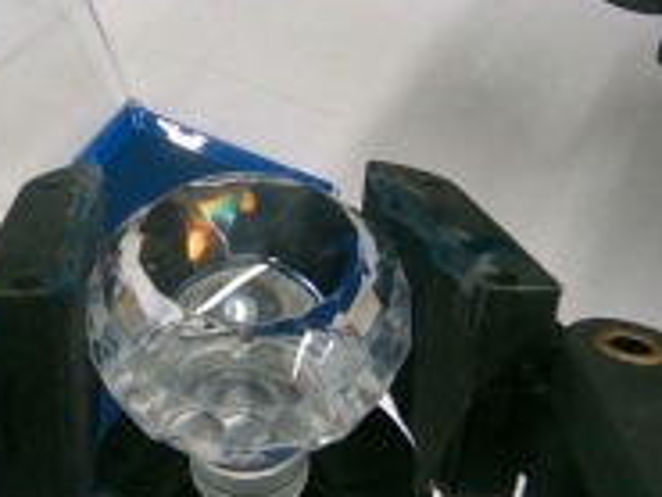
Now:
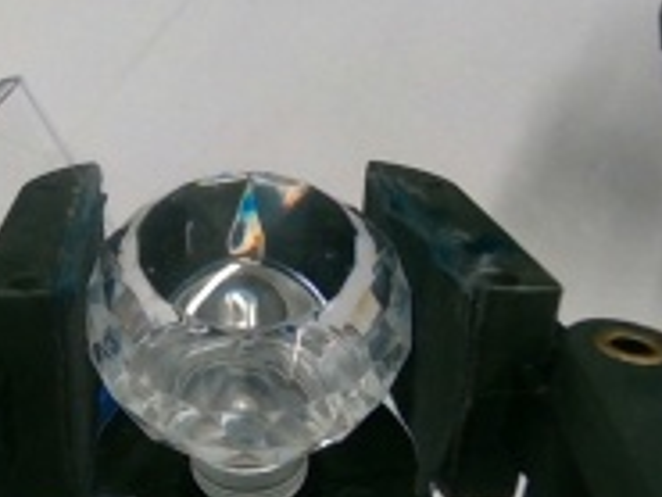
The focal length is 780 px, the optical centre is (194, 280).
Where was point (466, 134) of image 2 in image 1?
[436, 22]
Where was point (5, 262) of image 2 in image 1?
on the gripper
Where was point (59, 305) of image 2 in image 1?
on the gripper
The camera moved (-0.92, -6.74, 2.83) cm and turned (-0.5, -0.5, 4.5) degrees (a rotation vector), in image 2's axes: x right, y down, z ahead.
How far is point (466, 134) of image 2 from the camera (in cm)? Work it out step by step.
Same point in image 1: (436, 22)
Lens distortion: small
Corrected for the turn = (436, 22) rotated by (0.5, 0.5, -4.5) degrees = (423, -5)
Disparity in y = -5 - 134 = -139 px
Pixels from centre = -5 - 280 = -285 px
Depth = (focal length * move down - pixels from centre * move ahead) / disparity = (780 * (-6.74) - (-285) * 2.83) / (-139) = (-5257.2 - (-806.55)) / (-139) = -4450.65 / (-139) = 32.0 cm
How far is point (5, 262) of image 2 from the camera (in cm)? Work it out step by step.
Same point in image 1: it moves with the camera, so can't triangulate
Depth ~ 8.5 cm
